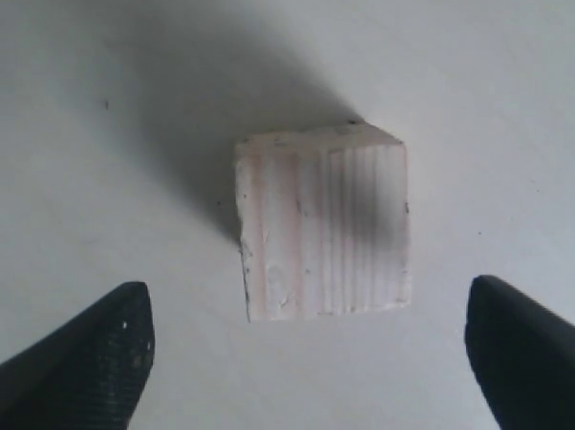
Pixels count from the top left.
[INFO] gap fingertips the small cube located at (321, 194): 32 mm
